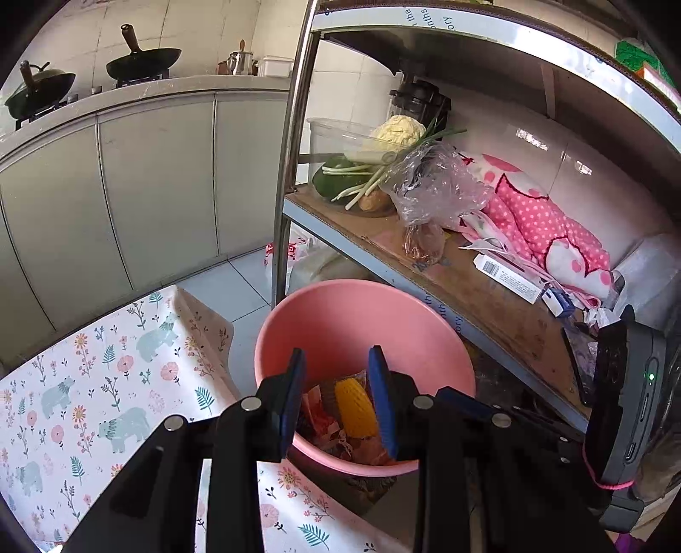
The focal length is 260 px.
Would you say the shelf at [490, 306] is behind the spot at pixel [332, 459], depth-wise, from the camera's view? Reply YES or NO.
YES
Give me the range from the camera to the spot at pixel [497, 267]. In centimetres, please. Round it.
~38 cm
Distance from the spot at pixel [312, 211] to the shelf at [490, 306] (centimetres)? Round it.
~34 cm
So is the spot at pixel [312, 211] further from the camera than 90 cm, would you say? Reply YES or NO.
NO
Length of the straight line joining the spot at pixel [497, 267] and the spot at pixel [376, 497] (centimetres)? Round it.
~42 cm
Estimate depth: the spot at pixel [455, 427]. In centimetres, please. Round it.
~6 cm
The spot at pixel [376, 497] is how far from the camera (centimetres)? Round it.
~32 cm
